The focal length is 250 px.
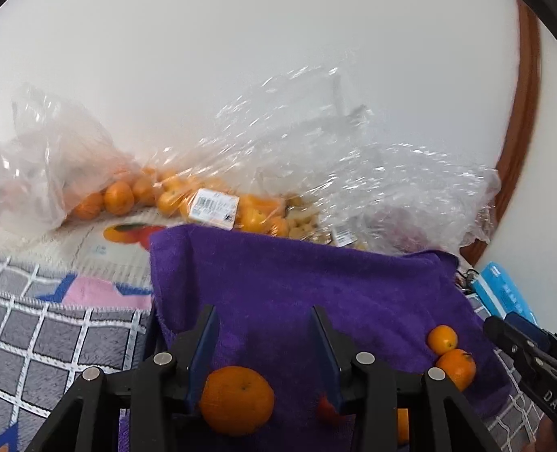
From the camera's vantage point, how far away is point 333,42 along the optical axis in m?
0.28

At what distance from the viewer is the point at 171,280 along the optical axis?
0.16m

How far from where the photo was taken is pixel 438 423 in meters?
0.04

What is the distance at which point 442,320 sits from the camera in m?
0.23

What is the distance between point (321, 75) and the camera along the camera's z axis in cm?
23.1

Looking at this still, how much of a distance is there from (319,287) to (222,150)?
188 millimetres

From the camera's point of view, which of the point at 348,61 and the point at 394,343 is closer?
the point at 394,343

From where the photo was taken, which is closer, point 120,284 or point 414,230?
point 120,284

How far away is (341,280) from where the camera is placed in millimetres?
255

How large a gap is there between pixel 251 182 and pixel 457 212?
0.28 metres

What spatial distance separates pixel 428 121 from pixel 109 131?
53.2 centimetres

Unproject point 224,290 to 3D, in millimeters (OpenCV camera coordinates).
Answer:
(-45, 54, 201)

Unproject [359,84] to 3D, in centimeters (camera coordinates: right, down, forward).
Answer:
(12.6, -21.9, 32.4)

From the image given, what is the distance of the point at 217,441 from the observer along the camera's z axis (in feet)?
0.31

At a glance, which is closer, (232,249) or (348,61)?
(232,249)

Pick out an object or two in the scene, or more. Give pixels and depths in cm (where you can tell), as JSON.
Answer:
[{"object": "small red fruit", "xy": [327, 407]}, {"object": "purple terry towel", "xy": [308, 290], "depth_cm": 23.3}]

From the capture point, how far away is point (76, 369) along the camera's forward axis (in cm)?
9.9

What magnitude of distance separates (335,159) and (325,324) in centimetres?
25.8
